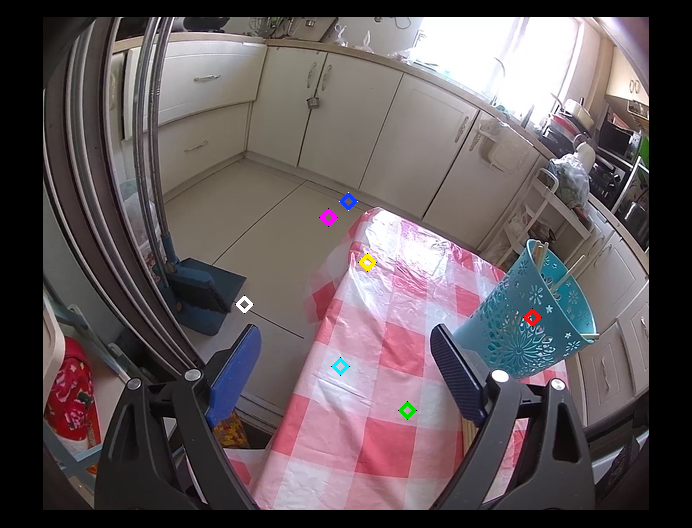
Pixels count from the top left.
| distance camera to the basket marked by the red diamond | 0.143 m |
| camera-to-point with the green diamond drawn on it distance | 0.193 m |
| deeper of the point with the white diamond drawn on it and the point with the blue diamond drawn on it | the point with the blue diamond drawn on it |
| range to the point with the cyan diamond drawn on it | 0.208 m |
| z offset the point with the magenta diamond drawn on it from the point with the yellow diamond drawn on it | 0.788 m |
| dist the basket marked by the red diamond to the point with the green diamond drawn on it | 0.146 m |
